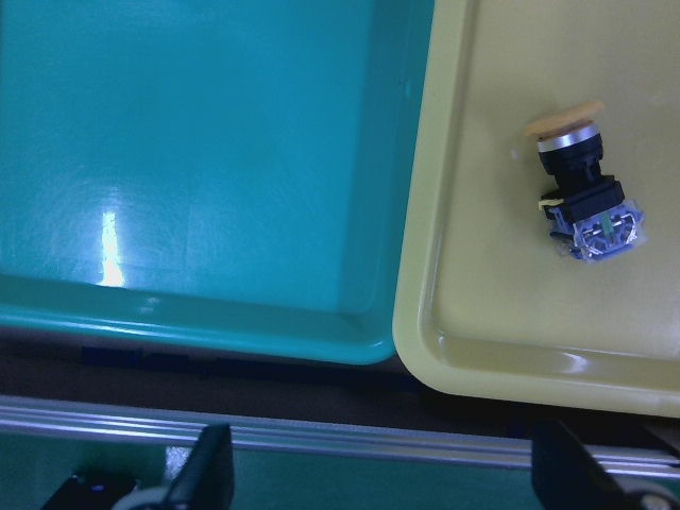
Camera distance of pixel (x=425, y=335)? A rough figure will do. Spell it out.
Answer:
Twenty-five centimetres.
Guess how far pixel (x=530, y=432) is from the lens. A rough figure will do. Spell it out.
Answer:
Twenty-five centimetres.
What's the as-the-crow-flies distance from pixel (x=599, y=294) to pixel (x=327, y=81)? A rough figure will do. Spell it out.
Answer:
Nineteen centimetres.
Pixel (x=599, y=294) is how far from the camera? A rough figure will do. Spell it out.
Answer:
Twenty-seven centimetres.
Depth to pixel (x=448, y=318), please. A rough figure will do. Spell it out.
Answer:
Twenty-seven centimetres.
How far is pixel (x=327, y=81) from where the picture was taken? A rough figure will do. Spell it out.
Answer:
Twenty-six centimetres.
